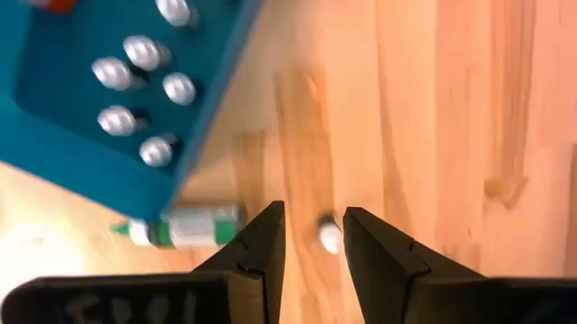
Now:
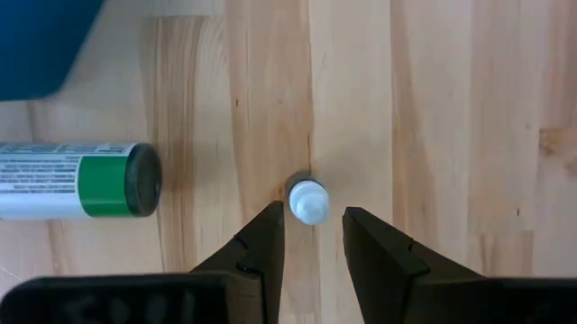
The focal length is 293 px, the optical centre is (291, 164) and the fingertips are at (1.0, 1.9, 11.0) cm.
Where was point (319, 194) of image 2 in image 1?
[337, 232]
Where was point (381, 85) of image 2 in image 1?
[375, 161]
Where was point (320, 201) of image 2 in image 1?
[338, 237]
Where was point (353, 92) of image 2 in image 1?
[358, 166]
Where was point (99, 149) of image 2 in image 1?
[218, 211]
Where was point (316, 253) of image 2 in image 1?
[339, 277]
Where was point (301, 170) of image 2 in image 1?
[326, 215]
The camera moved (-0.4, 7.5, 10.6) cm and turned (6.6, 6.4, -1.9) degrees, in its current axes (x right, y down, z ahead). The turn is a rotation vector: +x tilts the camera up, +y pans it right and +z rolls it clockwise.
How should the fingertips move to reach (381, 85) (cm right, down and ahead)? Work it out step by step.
Match in image 1: (375, 161)
Lens distortion: small
Without the rotation = (375, 161) rotated by (-6.6, -6.4, 1.9) degrees = (340, 197)
Shift in y = 197 - 85 = 112 px
Pixels from centre = 197 - 164 = 33 px
Depth = (focal length * move down - pixels from centre * move ahead) / shift = (293 * 7.5 - 33 * 10.6) / 112 = (2197.5 - 349.8) / 112 = 1847.7 / 112 = 16.5 cm
Right of the camera = (x - centre x) * depth / focal length = (381 - 291) * 16.5 / 293 = 5.1 cm
Down from the camera = (y - centre y) * depth / focal length = (85 - 164) * 16.5 / 293 = -4.4 cm
Offset = (right, down, depth) - fingertips = (5.1, -4.4, 16.5) - (1.0, 1.9, 11.0) = (4.1, -6.3, 5.5) cm
Between the fingers? no
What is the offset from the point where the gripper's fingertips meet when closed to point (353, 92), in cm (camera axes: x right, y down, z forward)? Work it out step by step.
Match in image 1: (358, 166)
Lens distortion: small
Without the rotation = (358, 166) rotated by (-6.6, -6.4, 1.9) degrees = (324, 201)
Shift in y = 201 - 92 = 109 px
Pixels from centre = 201 - 164 = 37 px
Depth = (focal length * move down - pixels from centre * move ahead) / shift = (293 * 7.5 - 37 * 10.6) / 109 = (2197.5 - 392.2) / 109 = 1805.3 / 109 = 16.6 cm
Right of the camera = (x - centre x) * depth / focal length = (353 - 291) * 16.6 / 293 = 3.5 cm
Down from the camera = (y - centre y) * depth / focal length = (92 - 164) * 16.6 / 293 = -4.1 cm
Offset = (right, down, depth) - fingertips = (3.5, -4.1, 16.6) - (1.0, 1.9, 11.0) = (2.5, -6.0, 5.6) cm
Between the fingers? no
